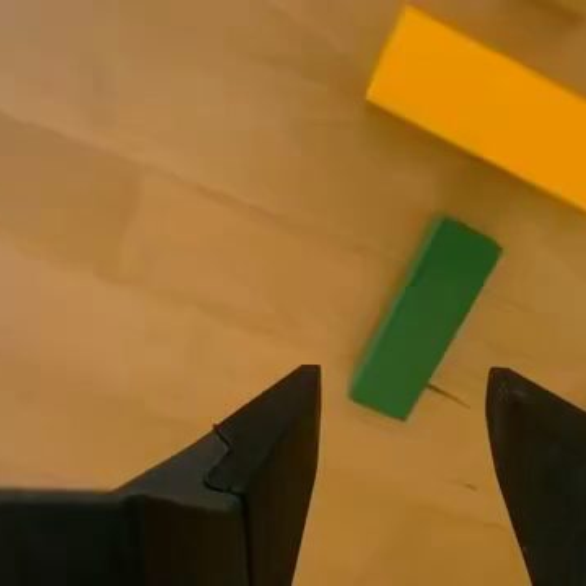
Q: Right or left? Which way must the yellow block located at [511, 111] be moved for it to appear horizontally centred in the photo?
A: left
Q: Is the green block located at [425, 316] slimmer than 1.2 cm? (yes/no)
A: no
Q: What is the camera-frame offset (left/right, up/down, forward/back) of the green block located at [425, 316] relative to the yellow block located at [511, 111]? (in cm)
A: left by 2.7 cm, down by 7.1 cm, forward by 2.2 cm
